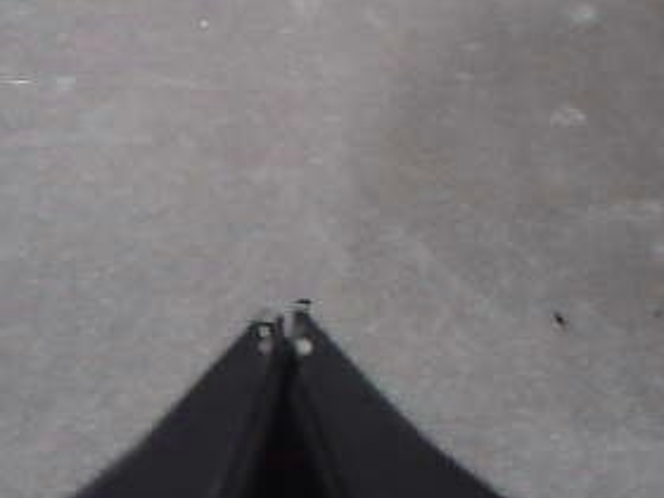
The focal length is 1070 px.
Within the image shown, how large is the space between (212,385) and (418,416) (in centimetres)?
18.1

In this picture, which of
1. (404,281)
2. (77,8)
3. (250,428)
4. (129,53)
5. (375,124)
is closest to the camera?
(250,428)

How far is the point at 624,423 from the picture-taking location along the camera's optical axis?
0.285 m

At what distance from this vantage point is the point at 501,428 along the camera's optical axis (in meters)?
0.284

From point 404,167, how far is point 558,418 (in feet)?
0.378

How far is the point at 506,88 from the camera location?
411mm

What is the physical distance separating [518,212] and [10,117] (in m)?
0.186

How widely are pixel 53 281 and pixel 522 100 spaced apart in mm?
188

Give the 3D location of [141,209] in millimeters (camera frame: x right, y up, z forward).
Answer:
(-62, 13, 349)

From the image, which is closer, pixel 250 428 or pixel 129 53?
pixel 250 428

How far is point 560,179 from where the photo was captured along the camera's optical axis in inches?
14.46

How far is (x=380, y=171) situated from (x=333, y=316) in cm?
7.3

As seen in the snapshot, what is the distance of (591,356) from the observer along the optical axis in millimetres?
303

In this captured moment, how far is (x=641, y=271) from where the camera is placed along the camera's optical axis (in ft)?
1.085

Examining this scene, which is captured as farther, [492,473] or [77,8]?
[77,8]

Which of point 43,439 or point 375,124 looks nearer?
point 43,439

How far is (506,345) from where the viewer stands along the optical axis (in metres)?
0.306

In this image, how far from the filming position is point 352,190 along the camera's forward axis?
359 millimetres

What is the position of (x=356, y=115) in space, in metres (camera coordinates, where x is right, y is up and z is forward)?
(0.009, 0.050, 0.396)

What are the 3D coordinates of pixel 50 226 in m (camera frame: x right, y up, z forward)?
(-0.090, 0.007, 0.341)

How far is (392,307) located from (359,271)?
0.059 ft

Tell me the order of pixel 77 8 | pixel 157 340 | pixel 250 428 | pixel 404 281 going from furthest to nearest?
pixel 77 8, pixel 404 281, pixel 157 340, pixel 250 428

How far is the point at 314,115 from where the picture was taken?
0.396 metres
